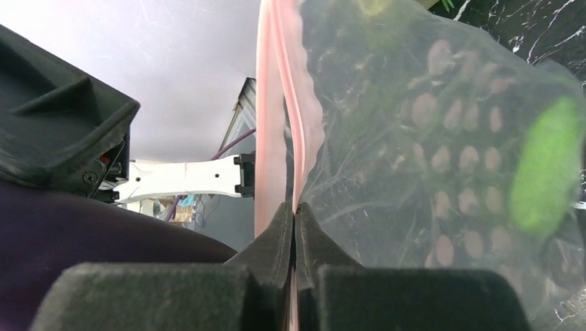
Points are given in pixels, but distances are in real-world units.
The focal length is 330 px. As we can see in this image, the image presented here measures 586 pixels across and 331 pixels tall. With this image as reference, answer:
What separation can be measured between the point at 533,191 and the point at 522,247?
60 millimetres

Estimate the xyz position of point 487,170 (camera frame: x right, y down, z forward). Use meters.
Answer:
(0.217, 0.005, 0.357)

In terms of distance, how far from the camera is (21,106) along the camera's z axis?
0.106 meters

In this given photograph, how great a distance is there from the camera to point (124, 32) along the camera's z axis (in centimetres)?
62.0

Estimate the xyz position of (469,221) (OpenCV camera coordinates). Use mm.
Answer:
(197, 62, 358)

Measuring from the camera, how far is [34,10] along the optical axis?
0.539 m

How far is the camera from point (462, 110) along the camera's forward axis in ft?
1.214

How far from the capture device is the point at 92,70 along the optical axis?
0.642 metres

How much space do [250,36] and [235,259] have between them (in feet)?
2.409

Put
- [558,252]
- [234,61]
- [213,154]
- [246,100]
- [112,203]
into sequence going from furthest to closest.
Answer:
[213,154] → [246,100] → [234,61] → [112,203] → [558,252]

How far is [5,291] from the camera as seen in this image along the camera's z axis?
9.9 cm

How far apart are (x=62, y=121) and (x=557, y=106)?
0.418m

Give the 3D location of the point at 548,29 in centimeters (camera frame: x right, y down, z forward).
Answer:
(28.0, -14.9, 34.7)

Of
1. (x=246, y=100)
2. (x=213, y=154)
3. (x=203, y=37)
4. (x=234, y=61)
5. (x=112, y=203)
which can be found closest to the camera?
(x=112, y=203)

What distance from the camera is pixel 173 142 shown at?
0.845 meters

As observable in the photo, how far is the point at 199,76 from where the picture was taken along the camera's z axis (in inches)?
29.52

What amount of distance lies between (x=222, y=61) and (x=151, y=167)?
13.52 inches

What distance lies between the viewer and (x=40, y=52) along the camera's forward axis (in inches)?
5.45

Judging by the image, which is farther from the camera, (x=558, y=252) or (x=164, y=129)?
(x=164, y=129)

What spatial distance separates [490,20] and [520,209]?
23.2cm

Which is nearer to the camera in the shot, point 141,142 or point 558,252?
point 558,252

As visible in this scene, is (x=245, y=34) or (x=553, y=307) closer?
(x=553, y=307)

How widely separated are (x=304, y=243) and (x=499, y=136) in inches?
13.72
